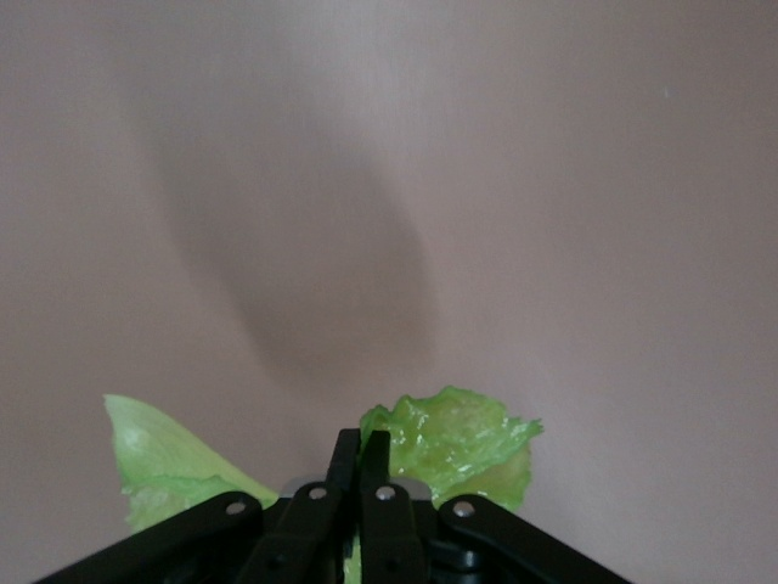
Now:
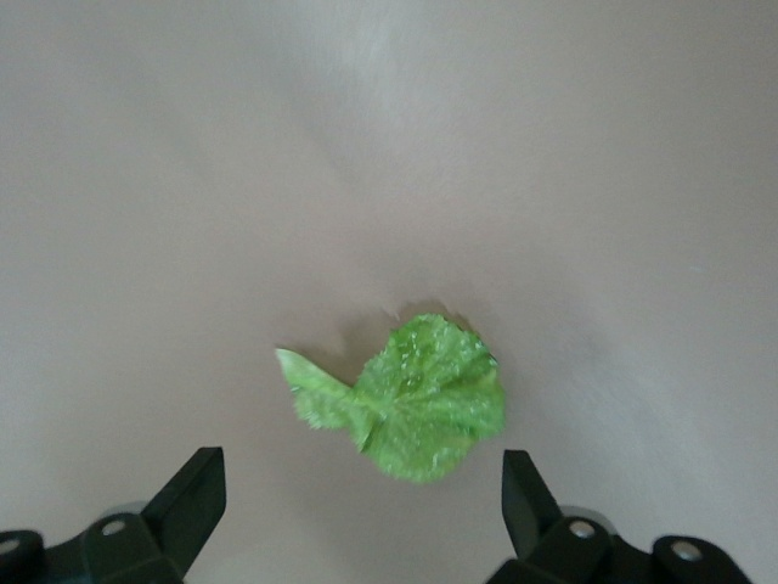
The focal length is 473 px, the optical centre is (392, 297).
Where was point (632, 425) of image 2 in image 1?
[574, 270]
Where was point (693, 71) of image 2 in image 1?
out of view
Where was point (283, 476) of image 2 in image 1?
[166, 276]
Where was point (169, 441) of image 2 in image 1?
[35, 209]
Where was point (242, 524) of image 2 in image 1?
[103, 334]
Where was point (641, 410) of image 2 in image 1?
[586, 253]
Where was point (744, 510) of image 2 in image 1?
[675, 391]
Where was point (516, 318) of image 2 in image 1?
[467, 118]
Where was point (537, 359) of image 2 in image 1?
[484, 172]
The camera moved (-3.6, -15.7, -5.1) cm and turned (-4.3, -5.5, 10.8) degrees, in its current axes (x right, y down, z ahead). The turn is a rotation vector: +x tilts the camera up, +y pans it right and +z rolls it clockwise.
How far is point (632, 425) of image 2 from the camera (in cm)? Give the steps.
Match in image 1: (574, 270)
Lens distortion: small
Without the rotation = (574, 270) rotated by (4.3, 5.5, -10.8) degrees = (618, 192)
Parallax in y = 192 - 425 = -233 px
Pixels from centre = 192 - 297 = -105 px
Depth = (focal length × move down - pixels from centre × move ahead) / parallax = (473 × (-15.7) - (-105) × (-5.1)) / (-233) = (-7426.1 - 535.5) / (-233) = -7961.6 / (-233) = 34.2 cm
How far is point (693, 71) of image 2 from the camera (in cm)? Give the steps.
Match in image 1: out of view, so can't triangulate
Estimated depth ≈ 28.4 cm
